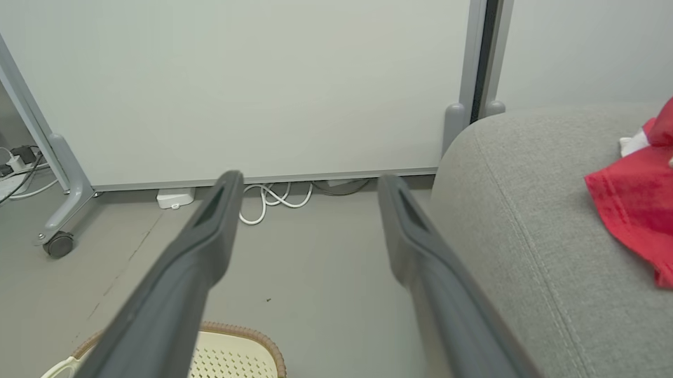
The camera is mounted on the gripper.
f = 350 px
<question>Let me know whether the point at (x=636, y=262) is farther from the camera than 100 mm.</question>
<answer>Yes</answer>
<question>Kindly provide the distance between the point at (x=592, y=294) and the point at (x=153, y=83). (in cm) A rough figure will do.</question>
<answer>About 79 cm</answer>
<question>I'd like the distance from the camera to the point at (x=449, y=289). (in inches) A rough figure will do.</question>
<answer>About 3 in</answer>
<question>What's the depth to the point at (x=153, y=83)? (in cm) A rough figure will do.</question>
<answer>About 70 cm</answer>
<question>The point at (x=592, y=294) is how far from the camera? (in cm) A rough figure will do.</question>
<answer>About 24 cm</answer>
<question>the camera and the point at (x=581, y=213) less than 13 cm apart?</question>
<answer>No</answer>
